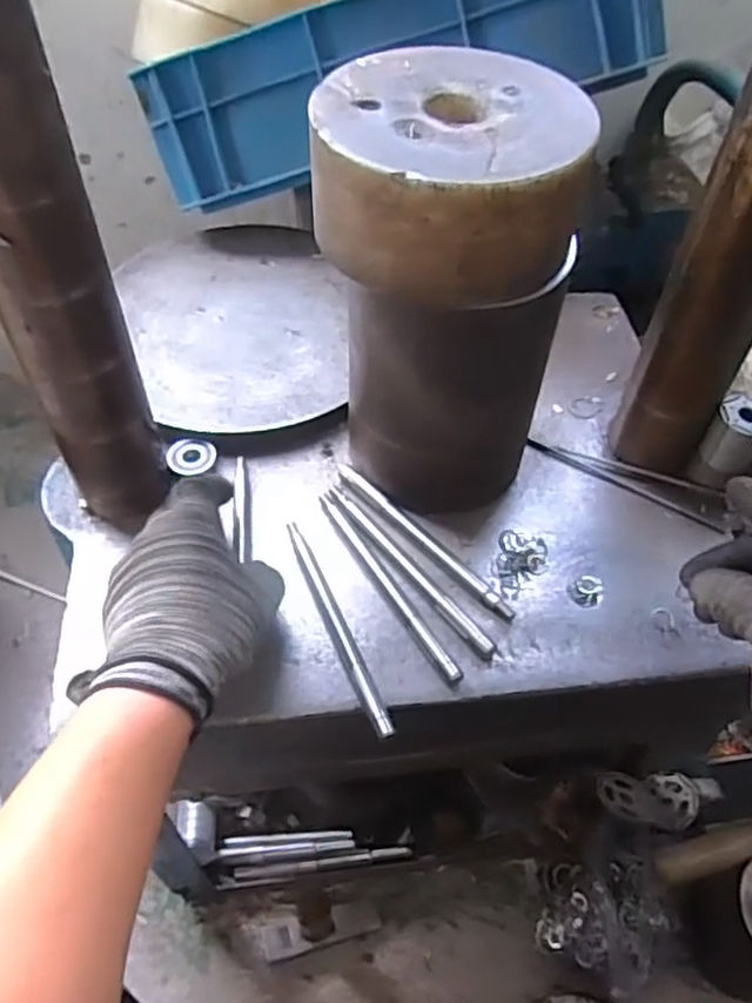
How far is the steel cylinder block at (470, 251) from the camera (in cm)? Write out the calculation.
Opposite edges: (454, 46), (454, 511)
Physical span ≈ 29.7 cm
Span in the image = 511 − 46 = 465 px
Focal length ≈ 760 px
Depth = focal length × physical span / span in the image = 760 × 29.7 / 465 = 48.5 cm
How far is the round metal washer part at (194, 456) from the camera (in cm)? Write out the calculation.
Opposite edges: (165, 457), (217, 457)
Physical span ≈ 3.9 cm
Span in the image = 217 − 165 = 52 px
Depth = focal length × physical span / span in the image = 760 × 3.9 / 52 = 57.0 cm
